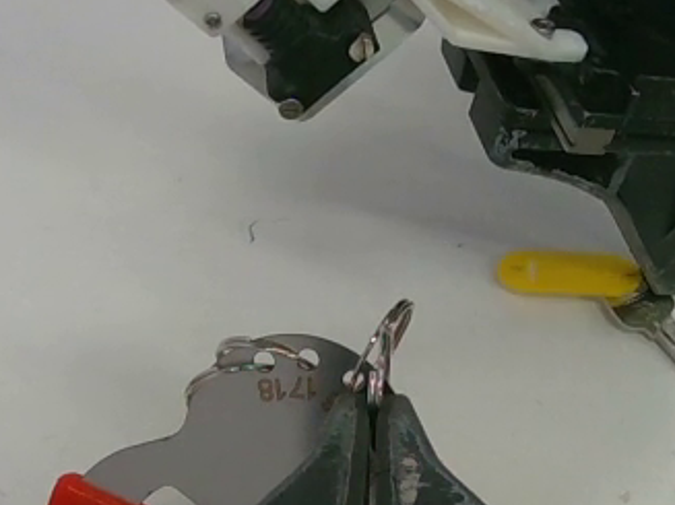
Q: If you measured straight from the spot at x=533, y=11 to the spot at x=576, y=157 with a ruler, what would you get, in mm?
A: Somewhere around 41mm.
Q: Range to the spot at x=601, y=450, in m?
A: Somewhere near 0.240m.
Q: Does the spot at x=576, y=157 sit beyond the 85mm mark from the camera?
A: Yes
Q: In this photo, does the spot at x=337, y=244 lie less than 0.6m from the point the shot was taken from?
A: Yes
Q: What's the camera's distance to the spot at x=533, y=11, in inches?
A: Its depth is about 6.7in.
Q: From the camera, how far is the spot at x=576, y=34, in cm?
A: 17.1cm, roughly.
